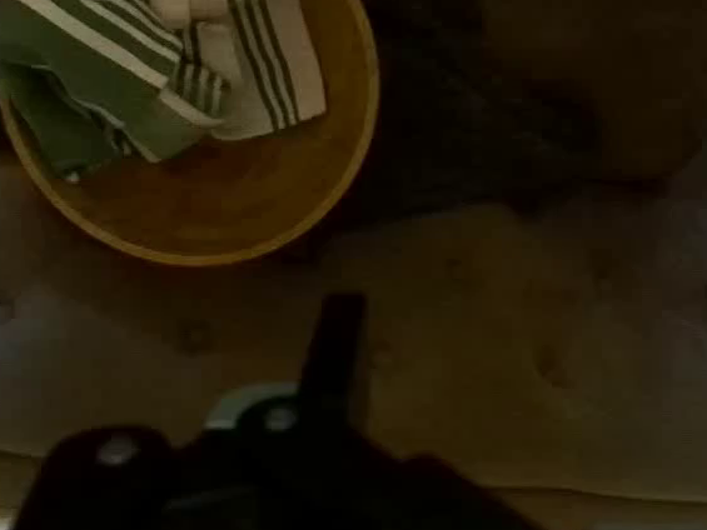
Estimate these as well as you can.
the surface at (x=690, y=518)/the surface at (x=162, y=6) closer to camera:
The surface at (x=162, y=6).
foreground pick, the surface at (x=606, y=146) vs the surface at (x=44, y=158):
The surface at (x=44, y=158).
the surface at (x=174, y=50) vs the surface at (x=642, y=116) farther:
The surface at (x=642, y=116).
